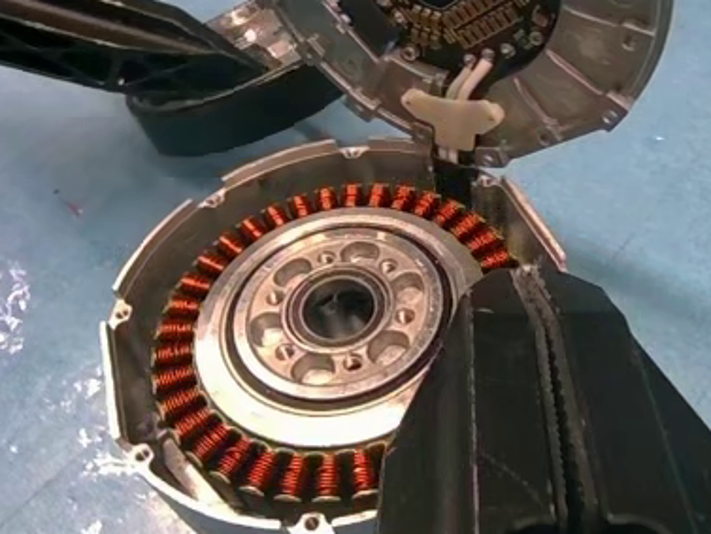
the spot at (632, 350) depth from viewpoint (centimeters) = 7.6
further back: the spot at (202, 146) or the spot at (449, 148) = spot at (202, 146)
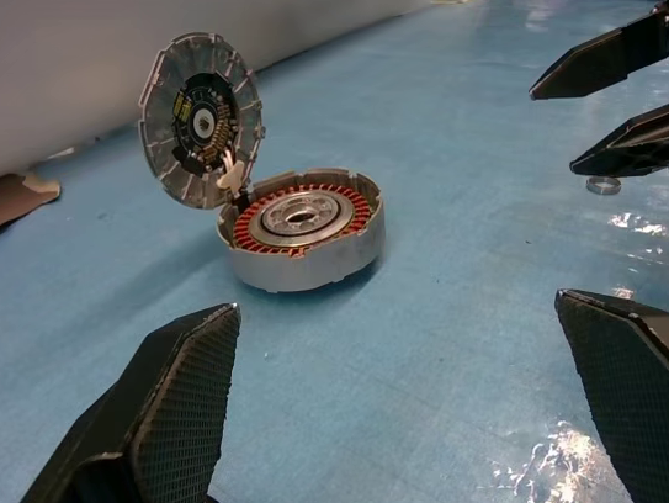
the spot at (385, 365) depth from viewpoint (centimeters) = 21.6
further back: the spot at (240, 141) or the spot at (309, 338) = spot at (240, 141)
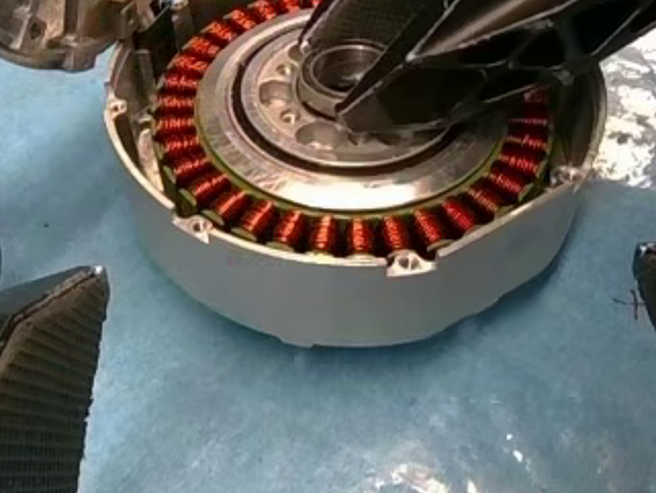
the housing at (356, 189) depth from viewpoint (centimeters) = 13.8
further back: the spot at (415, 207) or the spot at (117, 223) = spot at (117, 223)
